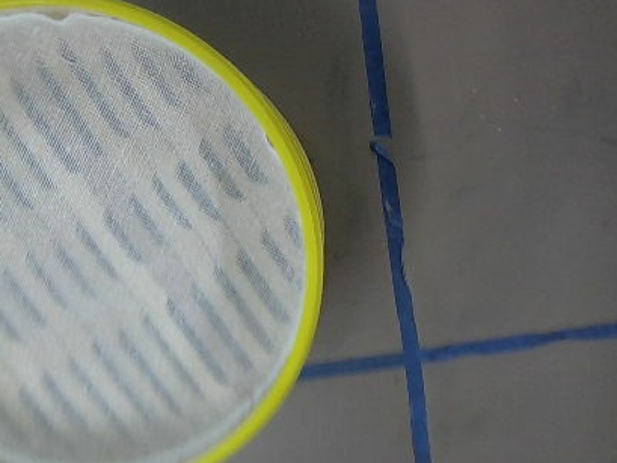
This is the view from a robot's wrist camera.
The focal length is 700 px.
(1) Check which of the point at (272, 192) and the point at (284, 423) is farther from the camera.
Solution: the point at (284, 423)
(2) Which is at less depth: the point at (257, 392) or the point at (337, 290)?
Solution: the point at (257, 392)
(3) Say the depth of the point at (602, 174).
Solution: about 40.4 centimetres
(4) Is it more than 100 centimetres from the camera to the point at (326, 88)? (yes/no)
Solution: no
(5) What's the camera's distance to the point at (518, 39)?
Solution: about 39.7 centimetres
